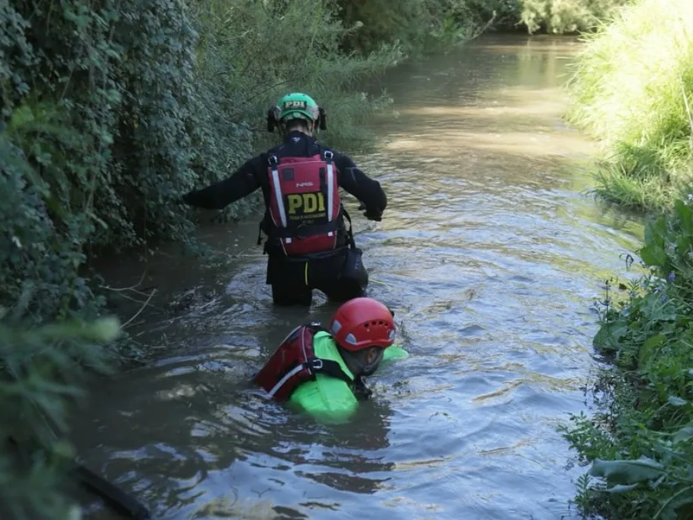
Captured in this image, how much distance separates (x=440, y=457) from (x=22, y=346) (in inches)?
120

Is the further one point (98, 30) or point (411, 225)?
point (411, 225)

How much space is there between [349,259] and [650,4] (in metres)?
10.1

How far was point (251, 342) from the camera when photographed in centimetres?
657

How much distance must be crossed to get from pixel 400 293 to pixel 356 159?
5.33 meters

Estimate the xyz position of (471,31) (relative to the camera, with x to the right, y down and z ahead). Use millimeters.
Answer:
(4217, -7707, 30780)

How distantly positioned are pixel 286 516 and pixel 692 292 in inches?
133

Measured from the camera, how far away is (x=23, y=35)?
14.8 ft

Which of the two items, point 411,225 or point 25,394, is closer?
point 25,394

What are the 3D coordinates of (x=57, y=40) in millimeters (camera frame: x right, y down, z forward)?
(-1606, -1219, 5065)

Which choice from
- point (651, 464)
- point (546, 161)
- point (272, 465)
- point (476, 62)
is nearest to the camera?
point (651, 464)

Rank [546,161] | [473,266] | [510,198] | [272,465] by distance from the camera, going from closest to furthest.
[272,465]
[473,266]
[510,198]
[546,161]

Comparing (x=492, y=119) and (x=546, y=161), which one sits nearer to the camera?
(x=546, y=161)

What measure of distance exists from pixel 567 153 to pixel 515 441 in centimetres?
897

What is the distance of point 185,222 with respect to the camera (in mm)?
7347

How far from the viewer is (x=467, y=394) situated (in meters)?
5.81

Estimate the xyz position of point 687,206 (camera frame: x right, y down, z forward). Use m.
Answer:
(2.73, -0.43, 7.31)

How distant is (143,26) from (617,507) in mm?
4038

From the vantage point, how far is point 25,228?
4.29 m

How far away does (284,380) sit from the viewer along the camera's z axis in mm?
5350

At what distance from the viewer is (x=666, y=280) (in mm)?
6512

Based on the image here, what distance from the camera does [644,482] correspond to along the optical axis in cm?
413

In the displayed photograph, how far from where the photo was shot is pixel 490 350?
6515 millimetres
